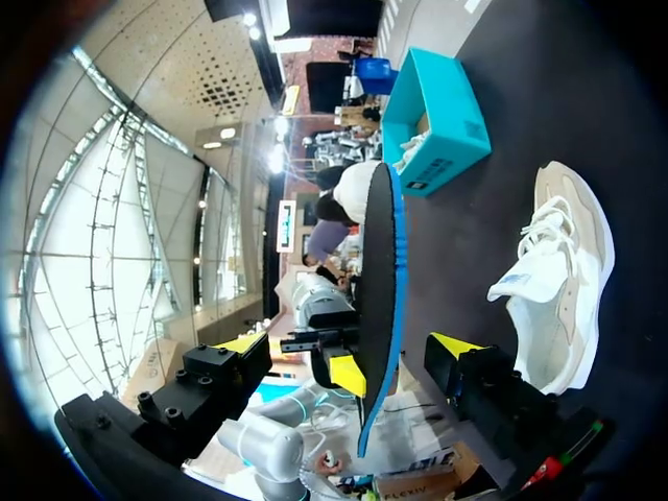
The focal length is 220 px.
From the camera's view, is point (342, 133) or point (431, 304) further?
point (342, 133)

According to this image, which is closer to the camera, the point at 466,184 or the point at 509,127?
the point at 509,127

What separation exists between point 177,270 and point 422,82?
243.44 inches

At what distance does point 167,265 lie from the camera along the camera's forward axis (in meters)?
4.07

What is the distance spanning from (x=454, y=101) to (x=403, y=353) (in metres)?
0.89

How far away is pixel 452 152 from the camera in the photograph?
37.0cm

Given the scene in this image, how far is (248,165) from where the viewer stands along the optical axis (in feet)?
19.20

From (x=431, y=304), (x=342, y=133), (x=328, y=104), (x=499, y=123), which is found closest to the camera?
(x=499, y=123)

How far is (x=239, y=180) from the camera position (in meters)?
5.99

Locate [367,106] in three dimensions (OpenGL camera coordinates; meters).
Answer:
(0.459, 3.568, -4.359)

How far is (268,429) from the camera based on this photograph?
301 mm

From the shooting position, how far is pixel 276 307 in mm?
7241

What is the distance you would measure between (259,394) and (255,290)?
6.69 m

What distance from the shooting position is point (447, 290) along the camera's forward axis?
0.54 metres

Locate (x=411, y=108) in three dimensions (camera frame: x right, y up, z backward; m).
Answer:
(0.209, 0.493, -0.588)

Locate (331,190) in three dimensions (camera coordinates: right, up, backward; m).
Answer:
(-0.109, 0.419, -1.348)

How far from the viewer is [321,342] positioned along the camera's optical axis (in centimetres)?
23.1

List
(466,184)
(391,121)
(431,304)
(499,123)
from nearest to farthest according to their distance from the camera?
(499,123)
(466,184)
(431,304)
(391,121)

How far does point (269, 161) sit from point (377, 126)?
345.1 centimetres

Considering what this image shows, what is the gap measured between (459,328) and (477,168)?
371 millimetres

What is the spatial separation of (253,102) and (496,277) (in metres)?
7.01

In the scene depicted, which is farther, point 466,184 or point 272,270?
point 272,270

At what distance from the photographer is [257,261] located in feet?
23.11
